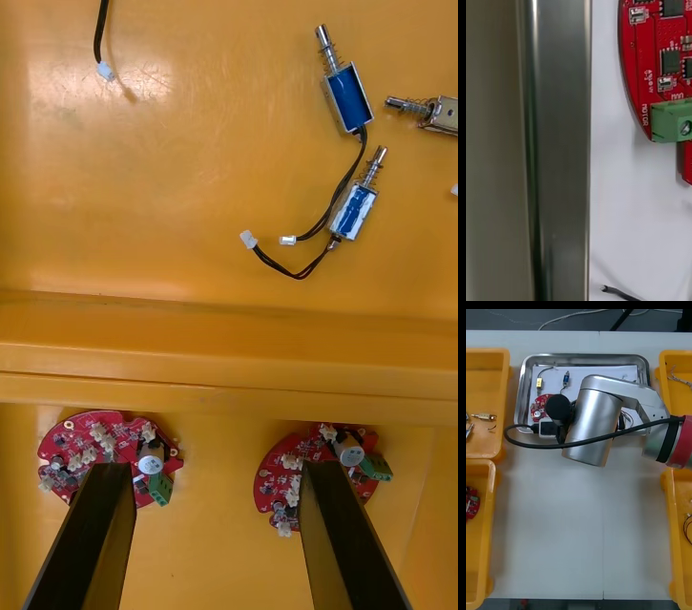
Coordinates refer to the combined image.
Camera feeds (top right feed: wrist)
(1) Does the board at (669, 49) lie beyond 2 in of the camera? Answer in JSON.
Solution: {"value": true}
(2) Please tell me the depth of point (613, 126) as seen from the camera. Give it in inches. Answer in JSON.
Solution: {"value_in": 5.2}
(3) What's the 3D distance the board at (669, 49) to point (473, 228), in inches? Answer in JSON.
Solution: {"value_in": 3.6}
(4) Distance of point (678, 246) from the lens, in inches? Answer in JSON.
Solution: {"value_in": 5.8}
